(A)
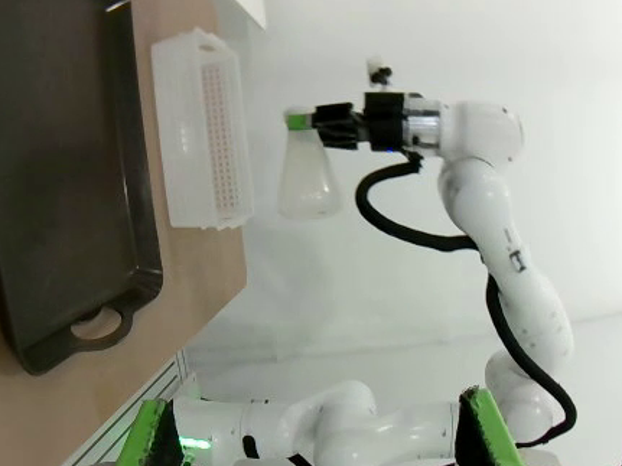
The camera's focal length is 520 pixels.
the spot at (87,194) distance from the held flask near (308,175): 34.0 centimetres.
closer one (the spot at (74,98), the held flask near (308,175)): The spot at (74,98).
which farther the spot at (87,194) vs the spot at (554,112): The spot at (554,112).
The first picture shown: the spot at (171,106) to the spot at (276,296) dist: 115.0 centimetres.
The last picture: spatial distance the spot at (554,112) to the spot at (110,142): 143.2 centimetres.
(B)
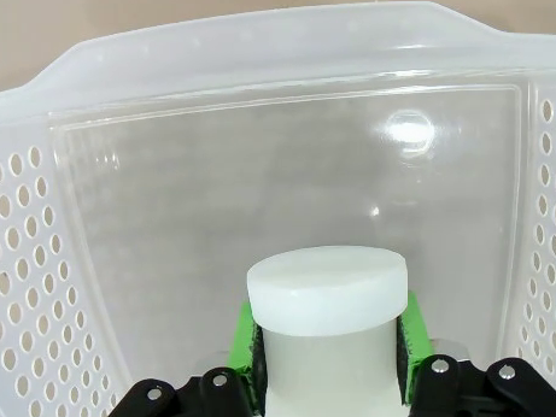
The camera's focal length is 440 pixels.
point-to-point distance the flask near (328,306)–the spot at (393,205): 5.7 centimetres.
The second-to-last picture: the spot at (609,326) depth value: 167.4 centimetres.
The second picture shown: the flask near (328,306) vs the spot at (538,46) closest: The spot at (538,46).
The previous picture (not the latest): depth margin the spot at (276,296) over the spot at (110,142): 120.1 centimetres.
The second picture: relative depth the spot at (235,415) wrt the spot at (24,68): -5.7 centimetres.
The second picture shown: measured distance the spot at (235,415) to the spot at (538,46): 10.2 centimetres.
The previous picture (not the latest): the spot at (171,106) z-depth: 69.4 centimetres.
